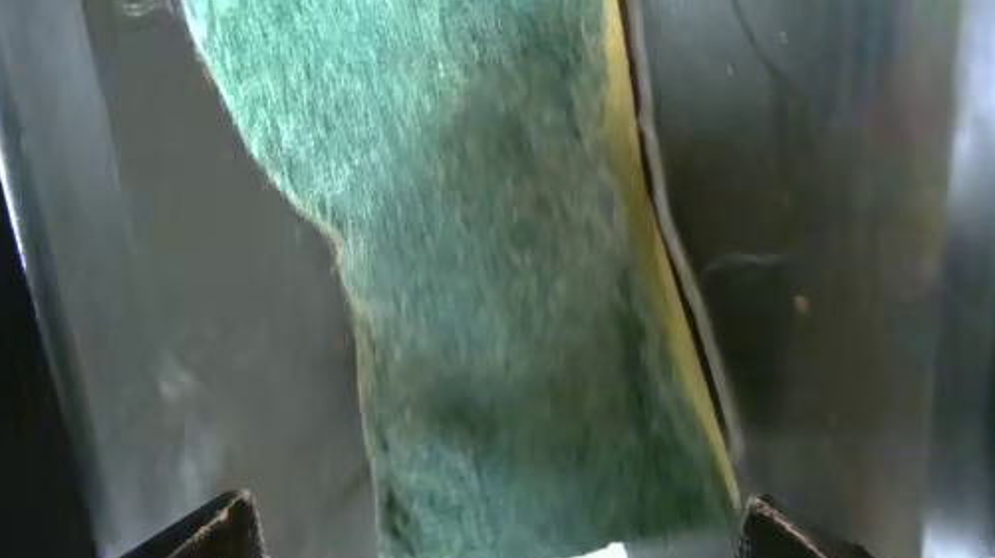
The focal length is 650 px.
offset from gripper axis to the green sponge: 10 mm to the left and 64 mm up
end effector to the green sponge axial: 8 mm
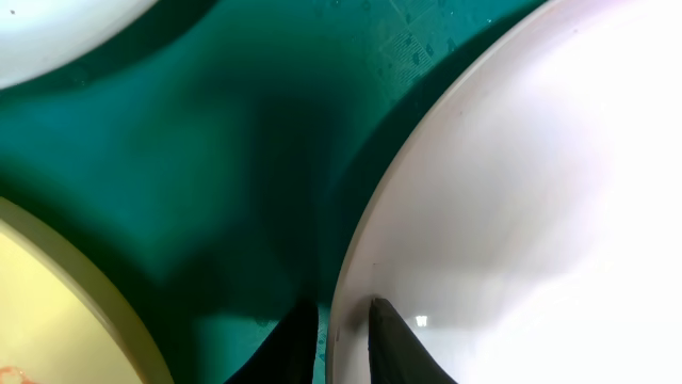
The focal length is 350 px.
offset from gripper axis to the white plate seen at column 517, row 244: 51 mm to the right and 16 mm up
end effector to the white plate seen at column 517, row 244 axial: 11 mm
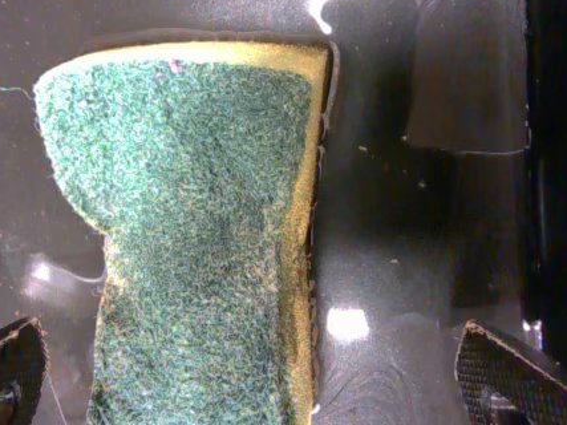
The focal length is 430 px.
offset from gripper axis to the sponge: 15 mm to the left and 46 mm up
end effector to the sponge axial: 15 mm
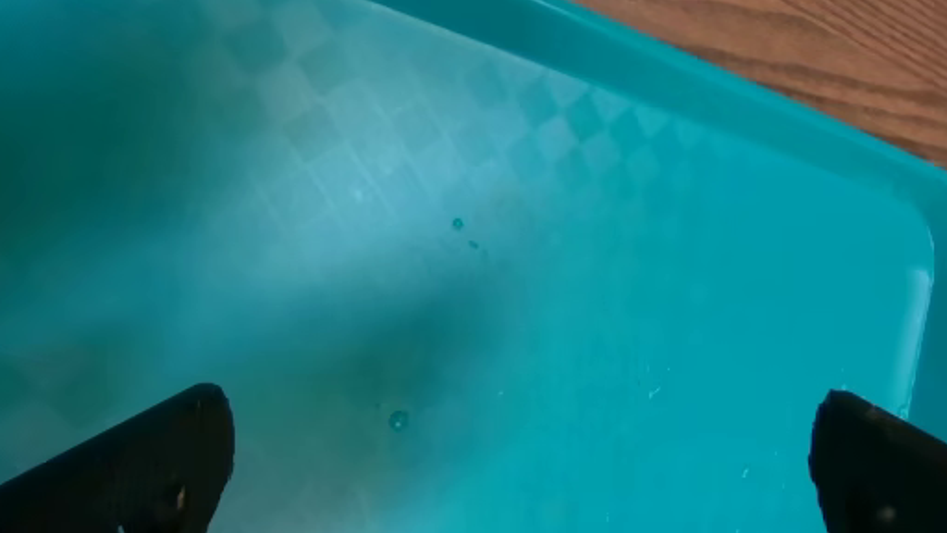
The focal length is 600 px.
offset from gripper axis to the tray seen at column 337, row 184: 49 mm to the left and 6 mm up
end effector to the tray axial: 78 mm
